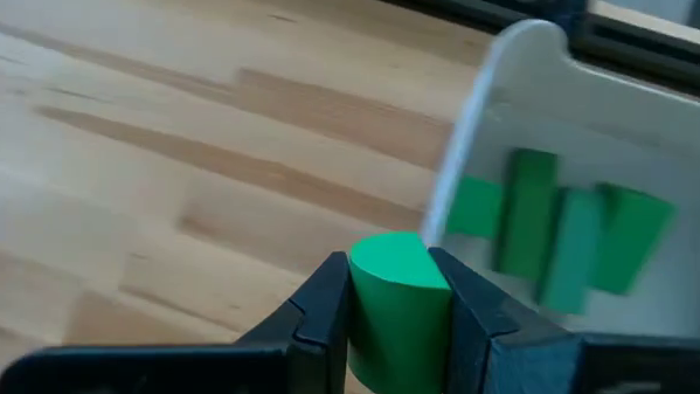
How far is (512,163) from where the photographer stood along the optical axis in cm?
23.8

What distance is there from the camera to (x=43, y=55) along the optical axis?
256 millimetres

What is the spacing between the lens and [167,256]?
0.797 feet

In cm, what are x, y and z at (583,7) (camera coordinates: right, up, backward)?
(13.7, 11.1, -22.0)

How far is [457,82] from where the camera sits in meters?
0.248

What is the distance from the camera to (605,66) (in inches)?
9.58

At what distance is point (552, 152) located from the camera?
0.239m

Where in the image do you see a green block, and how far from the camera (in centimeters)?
(397, 324), 8.1 centimeters

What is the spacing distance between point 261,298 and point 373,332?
171 mm

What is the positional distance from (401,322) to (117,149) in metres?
0.243

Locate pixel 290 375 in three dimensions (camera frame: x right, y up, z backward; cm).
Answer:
(-0.6, -1.9, -4.1)

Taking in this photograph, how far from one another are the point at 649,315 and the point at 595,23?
17.9 cm

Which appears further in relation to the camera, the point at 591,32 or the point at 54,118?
the point at 54,118

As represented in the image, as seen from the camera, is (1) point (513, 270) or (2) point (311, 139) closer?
(1) point (513, 270)

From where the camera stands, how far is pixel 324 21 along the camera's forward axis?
0.253 metres

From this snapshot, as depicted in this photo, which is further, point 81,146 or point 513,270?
point 81,146

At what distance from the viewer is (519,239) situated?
224 millimetres

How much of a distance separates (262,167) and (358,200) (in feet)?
0.215
